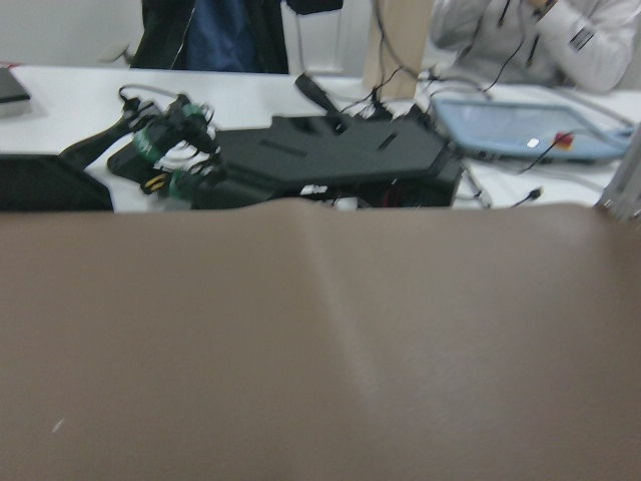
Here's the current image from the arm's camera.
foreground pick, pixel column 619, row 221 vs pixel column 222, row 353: Pixel column 222, row 353
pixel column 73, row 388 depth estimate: 26.2 cm
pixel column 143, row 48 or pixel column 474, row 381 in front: Pixel column 474, row 381
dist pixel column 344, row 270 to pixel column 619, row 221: 29.3 cm
